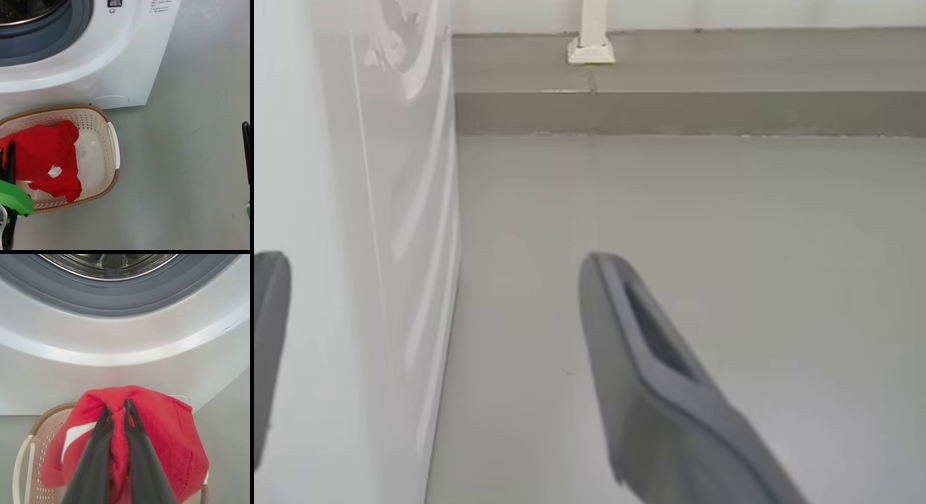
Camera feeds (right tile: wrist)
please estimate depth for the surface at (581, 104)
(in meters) 1.161
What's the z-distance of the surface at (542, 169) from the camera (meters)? 1.105
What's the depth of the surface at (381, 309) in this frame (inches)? 15.7
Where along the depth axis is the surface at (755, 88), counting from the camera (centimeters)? 117.8
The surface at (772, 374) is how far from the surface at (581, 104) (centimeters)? 54.7
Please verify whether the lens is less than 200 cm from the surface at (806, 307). Yep.
